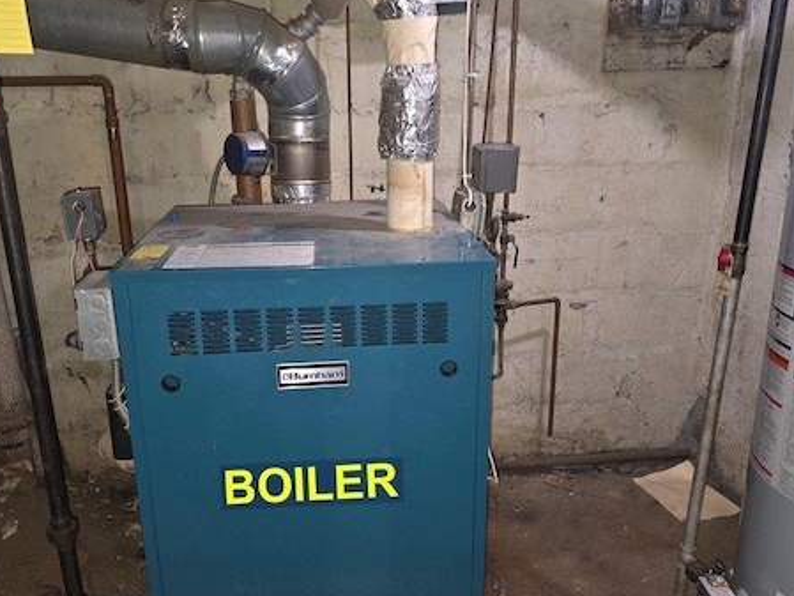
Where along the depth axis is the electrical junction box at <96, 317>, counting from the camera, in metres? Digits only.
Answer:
1.47
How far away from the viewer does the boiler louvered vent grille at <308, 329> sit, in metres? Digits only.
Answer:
1.47
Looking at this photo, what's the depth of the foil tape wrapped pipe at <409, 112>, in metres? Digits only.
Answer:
1.57
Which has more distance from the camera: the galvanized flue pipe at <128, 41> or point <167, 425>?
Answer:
galvanized flue pipe at <128, 41>
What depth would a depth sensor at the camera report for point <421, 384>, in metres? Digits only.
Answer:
1.53
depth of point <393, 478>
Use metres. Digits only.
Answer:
1.58
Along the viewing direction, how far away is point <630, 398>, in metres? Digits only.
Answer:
2.91
